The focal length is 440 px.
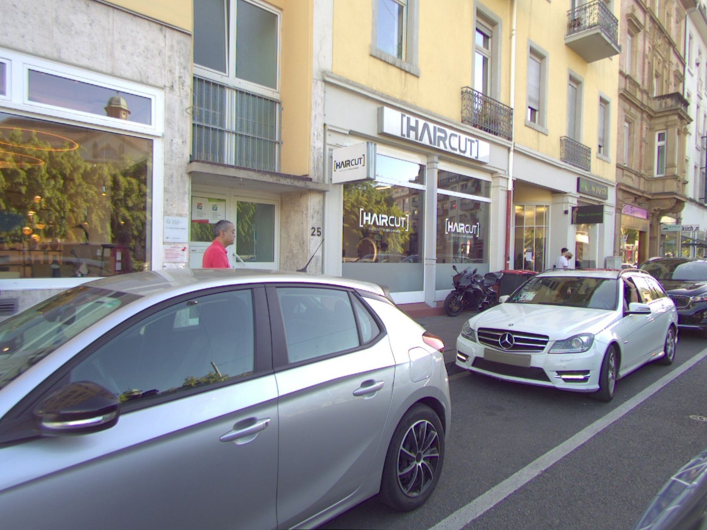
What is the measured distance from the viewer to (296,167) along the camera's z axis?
788cm

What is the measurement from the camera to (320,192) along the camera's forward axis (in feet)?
25.6

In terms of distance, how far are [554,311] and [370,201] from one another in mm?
11064

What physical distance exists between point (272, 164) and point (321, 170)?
119 cm

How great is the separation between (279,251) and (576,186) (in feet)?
39.6

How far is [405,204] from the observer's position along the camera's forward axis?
33.8 ft

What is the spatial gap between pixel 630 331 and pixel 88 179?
10314 millimetres

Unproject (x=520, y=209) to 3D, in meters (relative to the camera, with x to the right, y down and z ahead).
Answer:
(7.24, -2.35, 19.46)

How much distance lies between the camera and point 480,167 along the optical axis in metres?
11.8

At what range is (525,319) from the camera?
5.32m

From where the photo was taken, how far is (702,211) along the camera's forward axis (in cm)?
3036

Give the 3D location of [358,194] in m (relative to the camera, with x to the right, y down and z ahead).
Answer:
(0.16, -2.44, 15.64)

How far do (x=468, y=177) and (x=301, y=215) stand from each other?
24.2 feet

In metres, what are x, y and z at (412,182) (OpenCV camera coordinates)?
(1.30, -1.78, 9.88)

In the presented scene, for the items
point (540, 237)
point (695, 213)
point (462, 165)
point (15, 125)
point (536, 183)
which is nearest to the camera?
point (15, 125)

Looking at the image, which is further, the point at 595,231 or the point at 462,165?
the point at 595,231

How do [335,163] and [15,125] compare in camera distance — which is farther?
[335,163]

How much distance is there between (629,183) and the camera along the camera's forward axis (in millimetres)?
19010

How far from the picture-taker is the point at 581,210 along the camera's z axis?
613 inches

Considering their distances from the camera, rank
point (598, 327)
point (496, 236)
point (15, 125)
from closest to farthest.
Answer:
point (598, 327), point (15, 125), point (496, 236)

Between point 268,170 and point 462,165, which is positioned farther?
point 462,165

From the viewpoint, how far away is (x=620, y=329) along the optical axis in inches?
202

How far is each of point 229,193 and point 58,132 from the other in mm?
2599
